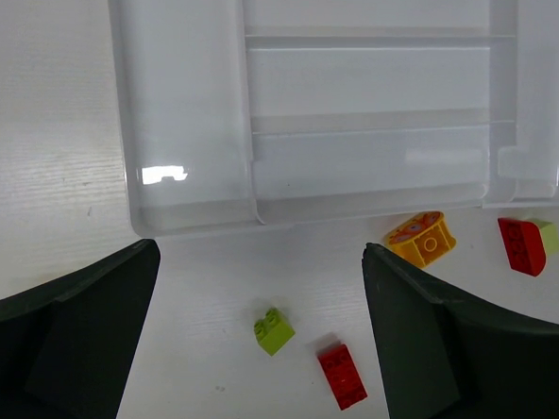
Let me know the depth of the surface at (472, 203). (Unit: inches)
Around 15.5in
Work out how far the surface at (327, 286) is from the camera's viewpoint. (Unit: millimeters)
Around 380mm
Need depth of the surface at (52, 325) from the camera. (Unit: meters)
Around 0.079m
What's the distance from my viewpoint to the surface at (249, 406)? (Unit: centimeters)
Around 37.8cm
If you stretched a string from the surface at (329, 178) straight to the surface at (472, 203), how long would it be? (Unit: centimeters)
Around 16.1cm
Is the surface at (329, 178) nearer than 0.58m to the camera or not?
Yep
